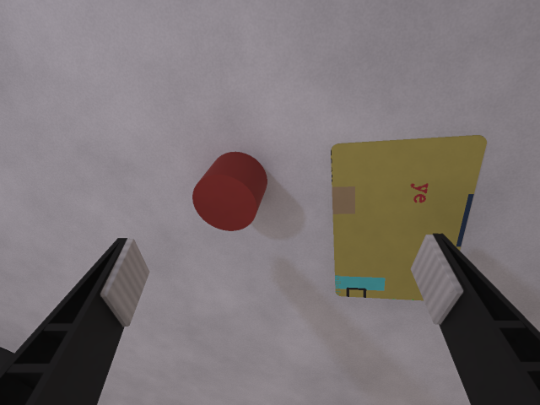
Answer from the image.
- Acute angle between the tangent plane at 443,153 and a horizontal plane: 0°
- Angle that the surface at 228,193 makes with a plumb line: 90°
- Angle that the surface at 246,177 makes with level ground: 90°
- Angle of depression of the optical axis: 56°
